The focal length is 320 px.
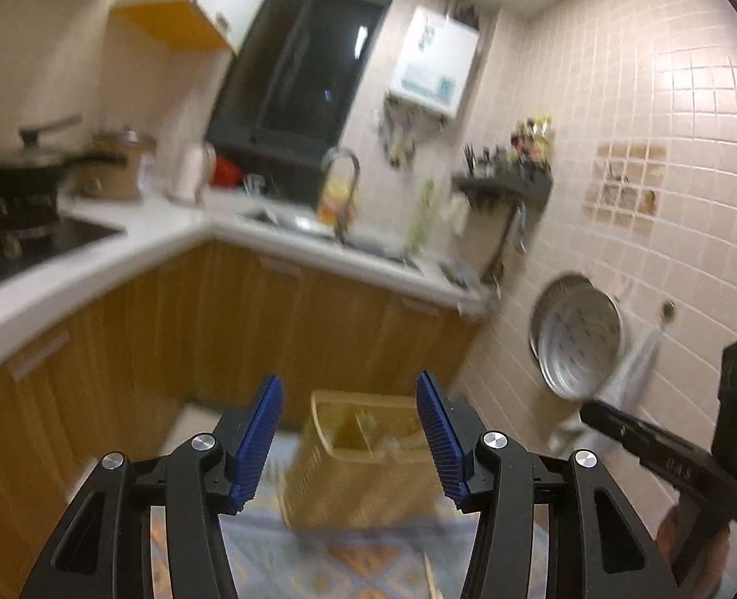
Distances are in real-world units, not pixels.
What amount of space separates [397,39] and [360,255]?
3.952 feet

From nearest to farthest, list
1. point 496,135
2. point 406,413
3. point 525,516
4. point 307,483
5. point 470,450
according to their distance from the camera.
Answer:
point 525,516, point 470,450, point 307,483, point 406,413, point 496,135

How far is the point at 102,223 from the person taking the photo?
22.33 inches

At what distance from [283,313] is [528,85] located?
148.0 cm

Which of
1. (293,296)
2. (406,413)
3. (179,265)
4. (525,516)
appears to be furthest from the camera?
(293,296)

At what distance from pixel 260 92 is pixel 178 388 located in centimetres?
147.3

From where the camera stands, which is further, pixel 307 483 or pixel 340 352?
pixel 340 352

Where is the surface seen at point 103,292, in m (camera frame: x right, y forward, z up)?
(-0.489, 0.444, 0.014)

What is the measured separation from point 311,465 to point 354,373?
98.6cm

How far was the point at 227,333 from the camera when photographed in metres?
1.099

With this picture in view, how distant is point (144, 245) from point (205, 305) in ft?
1.728

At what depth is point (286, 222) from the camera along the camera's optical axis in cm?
132.7

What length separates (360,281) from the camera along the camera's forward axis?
107.8 centimetres

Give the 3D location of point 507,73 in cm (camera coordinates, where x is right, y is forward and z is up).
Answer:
(72.2, 121.4, 113.6)

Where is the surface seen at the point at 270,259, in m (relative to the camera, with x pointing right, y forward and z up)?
(-0.324, 1.018, 0.133)

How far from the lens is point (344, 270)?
105.4 cm

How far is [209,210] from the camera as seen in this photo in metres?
1.085

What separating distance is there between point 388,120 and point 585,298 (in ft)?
3.975

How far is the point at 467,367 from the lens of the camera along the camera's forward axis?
47.18 inches

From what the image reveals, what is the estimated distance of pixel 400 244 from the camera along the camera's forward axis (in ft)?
5.317

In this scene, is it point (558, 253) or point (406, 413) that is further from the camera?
point (558, 253)

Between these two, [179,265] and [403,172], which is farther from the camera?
[403,172]

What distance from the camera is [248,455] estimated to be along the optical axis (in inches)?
3.08
